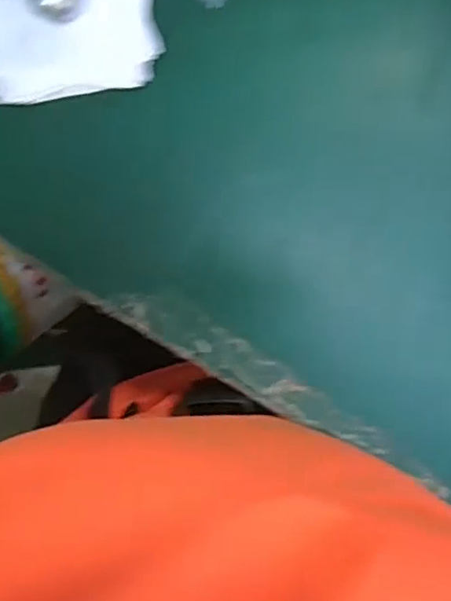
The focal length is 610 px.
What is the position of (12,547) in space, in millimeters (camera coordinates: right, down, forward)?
(-56, 64, 160)

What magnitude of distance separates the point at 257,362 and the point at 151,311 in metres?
0.059

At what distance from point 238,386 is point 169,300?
0.055 m

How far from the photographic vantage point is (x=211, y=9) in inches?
11.91

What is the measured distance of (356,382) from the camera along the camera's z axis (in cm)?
32.2

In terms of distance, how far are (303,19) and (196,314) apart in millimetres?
157

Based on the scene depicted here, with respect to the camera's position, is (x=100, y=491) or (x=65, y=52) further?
(x=65, y=52)

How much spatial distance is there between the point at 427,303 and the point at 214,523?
17.6 cm

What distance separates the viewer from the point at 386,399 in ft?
1.039

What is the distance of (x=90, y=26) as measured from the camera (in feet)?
0.949

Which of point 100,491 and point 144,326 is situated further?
point 144,326

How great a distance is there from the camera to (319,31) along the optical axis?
0.301 m

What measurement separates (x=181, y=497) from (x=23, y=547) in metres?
0.050

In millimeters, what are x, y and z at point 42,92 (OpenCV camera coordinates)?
(-93, -106, 298)

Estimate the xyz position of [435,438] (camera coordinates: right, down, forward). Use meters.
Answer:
(0.101, 0.066, 0.309)

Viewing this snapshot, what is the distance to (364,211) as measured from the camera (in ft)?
1.045

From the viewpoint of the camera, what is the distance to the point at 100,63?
0.965 ft

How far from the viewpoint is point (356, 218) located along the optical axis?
1.051ft

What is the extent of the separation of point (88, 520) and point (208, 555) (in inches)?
1.40

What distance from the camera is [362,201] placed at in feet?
1.045
